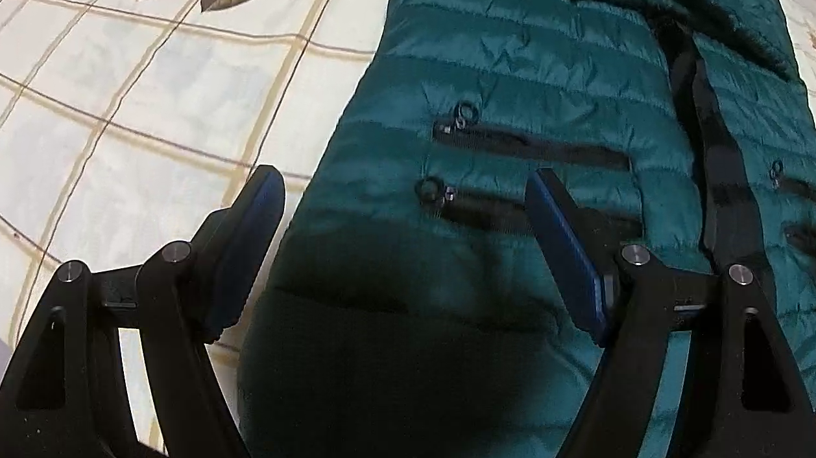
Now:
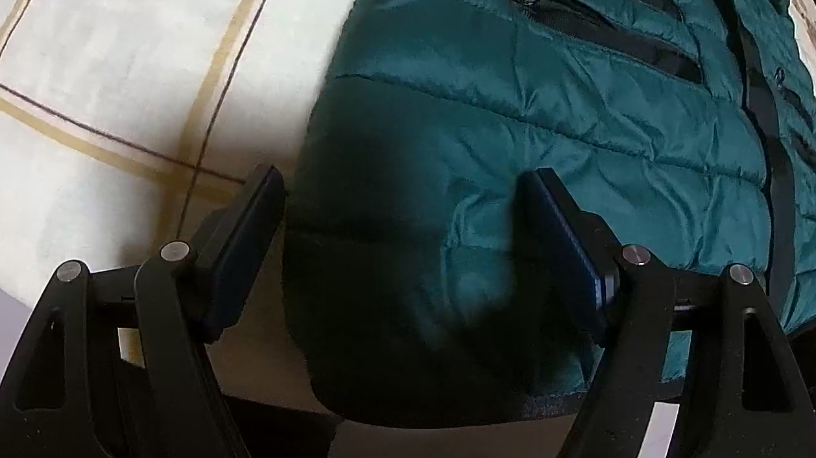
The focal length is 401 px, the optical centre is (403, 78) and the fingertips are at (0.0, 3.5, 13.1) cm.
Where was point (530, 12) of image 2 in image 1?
[438, 216]
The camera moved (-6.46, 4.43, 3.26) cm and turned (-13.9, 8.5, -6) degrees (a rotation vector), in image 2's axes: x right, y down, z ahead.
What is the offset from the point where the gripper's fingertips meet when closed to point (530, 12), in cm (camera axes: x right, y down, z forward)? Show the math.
Same point in image 1: (438, 216)
Lens distortion: small
Corrected for the turn = (438, 216) rotated by (13.9, -8.5, 6) degrees = (369, 113)
Shift in x = 369 - 530 = -161 px
Pixels from centre = 369 - 403 = -34 px
Depth = (focal length × move right - pixels from centre × move ahead) / shift = (401 × (-6.46) - (-34) × 3.26) / (-161) = (-2590.46 - (-110.84)) / (-161) = -2479.62 / (-161) = 15.4 cm
Right of the camera ≈ 5.1 cm
Down from the camera ≈ -2.7 cm
Offset = (right, down, depth) - fingertips = (5.1, -2.7, 15.4) - (0.0, 3.5, 13.1) = (5.1, -6.2, 2.3) cm
Between the fingers? no
